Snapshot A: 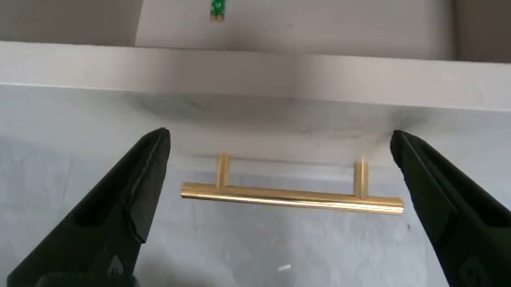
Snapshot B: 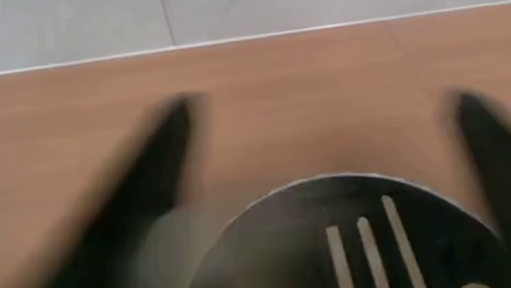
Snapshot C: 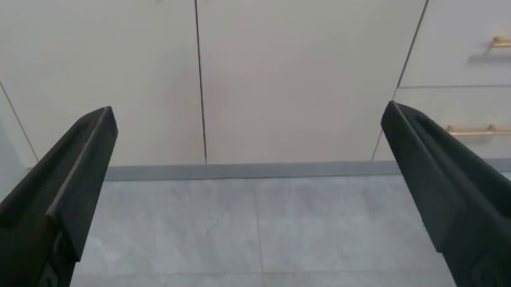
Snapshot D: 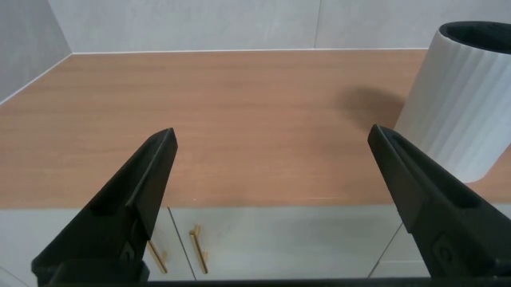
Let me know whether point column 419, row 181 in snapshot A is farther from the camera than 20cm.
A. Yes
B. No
B. No
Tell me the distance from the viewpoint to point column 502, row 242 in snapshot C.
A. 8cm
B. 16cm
A. 8cm
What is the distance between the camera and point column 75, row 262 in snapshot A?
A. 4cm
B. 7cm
B. 7cm
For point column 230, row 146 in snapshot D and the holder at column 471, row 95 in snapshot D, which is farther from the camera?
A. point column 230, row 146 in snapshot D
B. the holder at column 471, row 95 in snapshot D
A. point column 230, row 146 in snapshot D
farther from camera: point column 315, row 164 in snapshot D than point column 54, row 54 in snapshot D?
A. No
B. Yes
A. No
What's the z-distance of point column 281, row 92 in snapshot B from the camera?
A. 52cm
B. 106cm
A. 52cm
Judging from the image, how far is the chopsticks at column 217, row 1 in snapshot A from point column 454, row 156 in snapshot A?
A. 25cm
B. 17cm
A. 25cm
